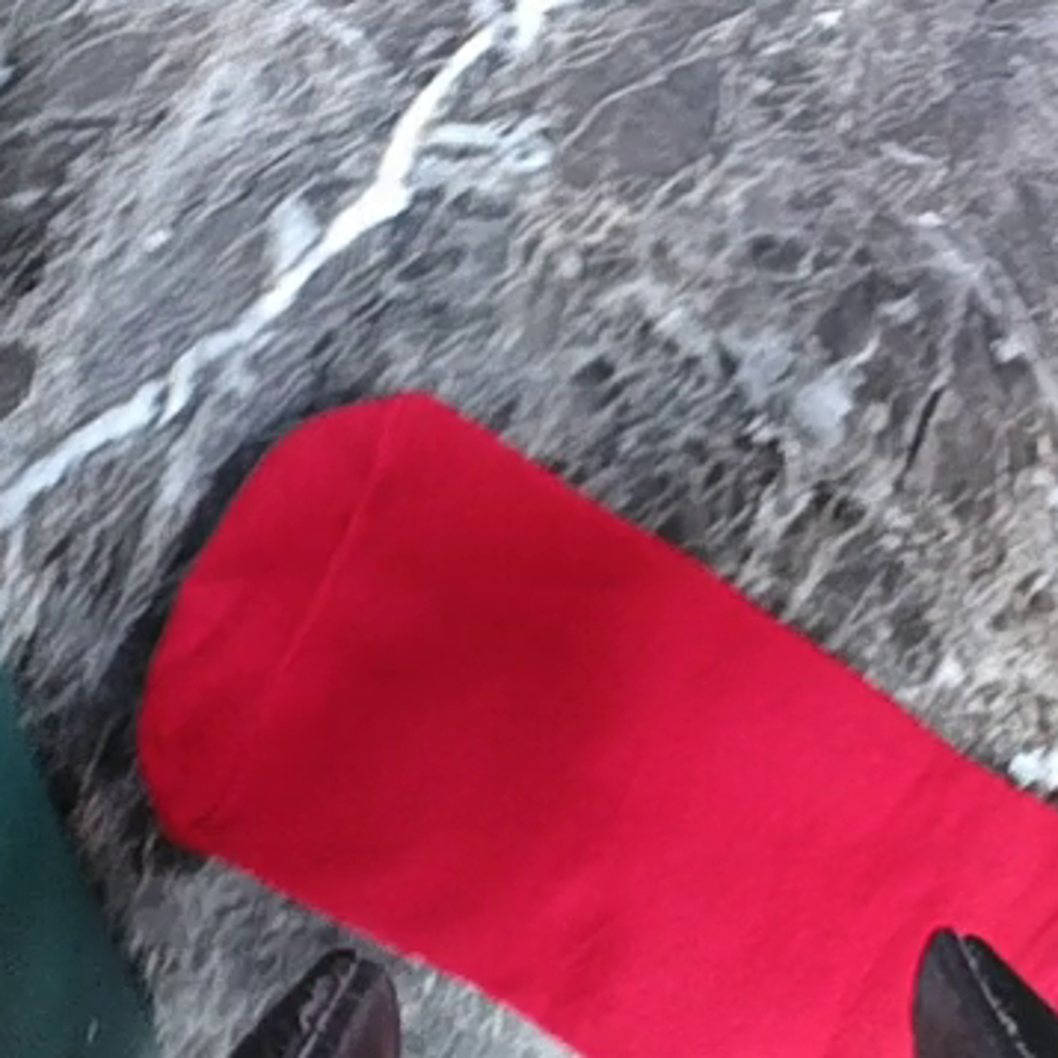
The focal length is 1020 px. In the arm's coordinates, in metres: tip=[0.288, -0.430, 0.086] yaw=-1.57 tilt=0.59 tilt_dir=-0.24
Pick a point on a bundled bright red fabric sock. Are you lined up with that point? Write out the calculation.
Bundled bright red fabric sock: at (457, 706)
Spot straight below the gripper: (586, 848)
Offset right in the image ≈ -0.020 m
Offset up in the image ≈ 0.023 m
Image right, in the arm's axes = (cos(yaw), sin(yaw)) = (cos(-1.57), sin(-1.57)) = (0.001, -1.000)
Image up, in the arm's axes = (-sin(yaw), cos(yaw)) = (1.000, 0.001)
Move = offset right * image right + offset up * image up = -0.020 * (0.001, -1.000) + 0.023 * (1.000, 0.001) = (0.023, 0.020) m
New position = tip + move = (0.288, -0.430) + (0.023, 0.020) = (0.311, -0.410) m
Length of the move = sqrt(0.023^2 + 0.020^2) = 0.030 m
Lined up (within 0.02 m)? 0.030 >= 0.02, so no
